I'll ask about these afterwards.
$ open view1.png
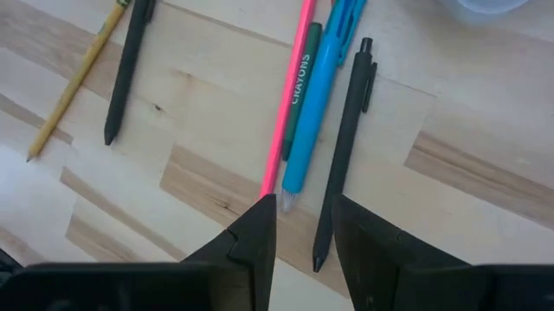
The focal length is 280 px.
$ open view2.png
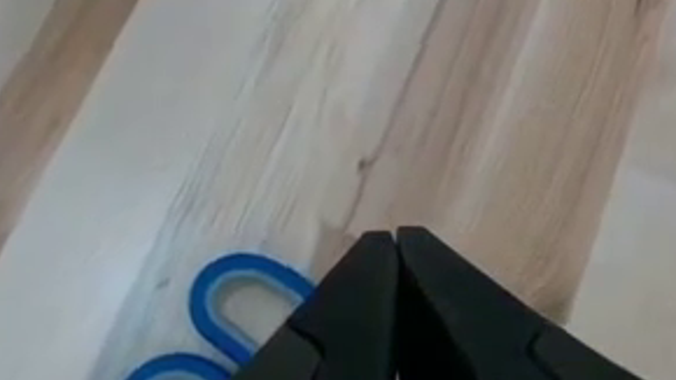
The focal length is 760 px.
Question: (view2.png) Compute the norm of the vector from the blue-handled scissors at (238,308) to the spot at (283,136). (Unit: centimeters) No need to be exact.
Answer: 6 centimeters

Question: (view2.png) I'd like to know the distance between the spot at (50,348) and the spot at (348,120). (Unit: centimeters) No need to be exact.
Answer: 12 centimeters

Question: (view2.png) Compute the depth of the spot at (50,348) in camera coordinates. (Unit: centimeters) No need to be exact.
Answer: 23 centimeters

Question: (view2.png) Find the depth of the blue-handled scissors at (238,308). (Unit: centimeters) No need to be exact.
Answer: 24 centimeters

